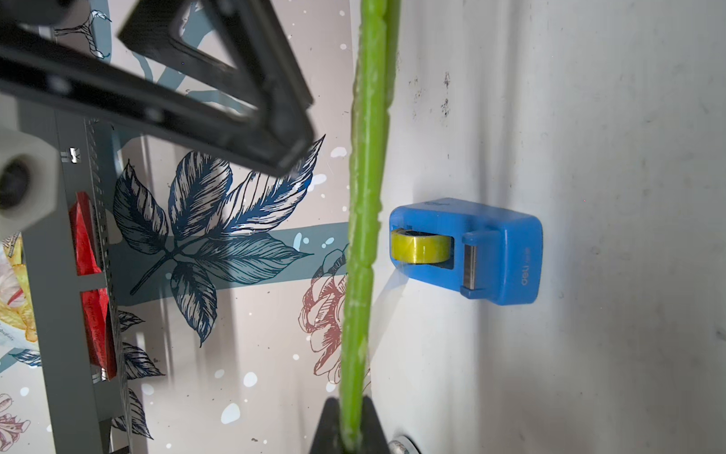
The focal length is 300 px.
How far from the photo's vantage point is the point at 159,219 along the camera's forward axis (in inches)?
17.88

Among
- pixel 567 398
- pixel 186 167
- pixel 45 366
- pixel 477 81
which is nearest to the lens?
pixel 567 398

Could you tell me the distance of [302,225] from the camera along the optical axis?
520mm

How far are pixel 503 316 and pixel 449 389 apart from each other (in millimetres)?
113

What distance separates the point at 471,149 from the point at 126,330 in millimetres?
535

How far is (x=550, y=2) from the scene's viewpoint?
0.569ft

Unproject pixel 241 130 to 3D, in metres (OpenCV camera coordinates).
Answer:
(-0.029, -0.021, 0.070)

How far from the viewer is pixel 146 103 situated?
61 mm

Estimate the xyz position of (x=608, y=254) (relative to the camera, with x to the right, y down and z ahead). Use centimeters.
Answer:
(11.8, 1.3, 15.3)

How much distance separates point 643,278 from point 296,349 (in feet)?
1.606

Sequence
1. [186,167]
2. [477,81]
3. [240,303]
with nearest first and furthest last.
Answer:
1. [477,81]
2. [186,167]
3. [240,303]

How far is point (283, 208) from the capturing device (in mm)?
510

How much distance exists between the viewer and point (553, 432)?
0.612 feet

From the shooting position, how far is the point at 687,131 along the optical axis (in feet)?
0.407

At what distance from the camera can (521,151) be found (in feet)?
0.646

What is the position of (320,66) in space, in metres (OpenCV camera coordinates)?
(-0.074, -0.252, 0.515)

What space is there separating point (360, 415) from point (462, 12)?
269mm

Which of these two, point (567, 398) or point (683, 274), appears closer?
point (683, 274)

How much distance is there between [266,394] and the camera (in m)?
0.512

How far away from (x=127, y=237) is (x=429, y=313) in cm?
45.1

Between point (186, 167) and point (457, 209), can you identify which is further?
point (186, 167)

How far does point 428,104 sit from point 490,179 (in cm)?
10.7
